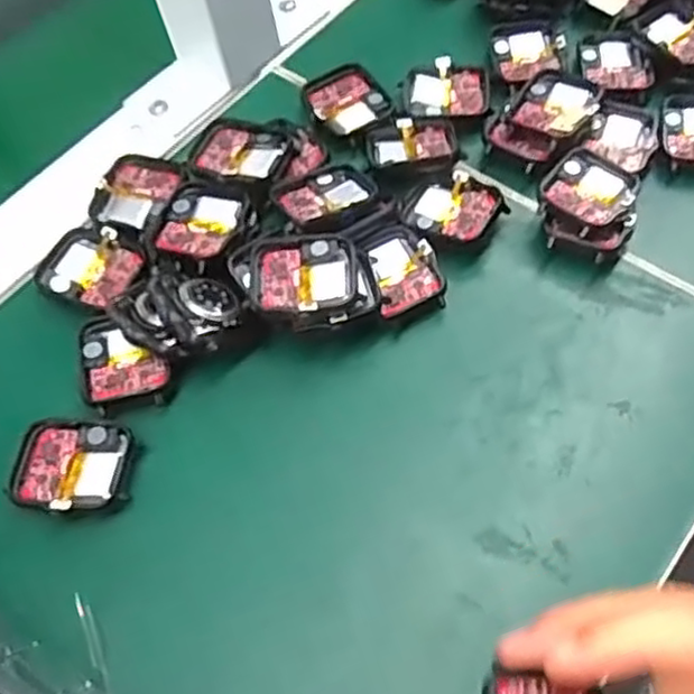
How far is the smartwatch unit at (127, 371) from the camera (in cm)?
30.7
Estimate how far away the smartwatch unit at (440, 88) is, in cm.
37.2
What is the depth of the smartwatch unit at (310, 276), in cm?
30.3
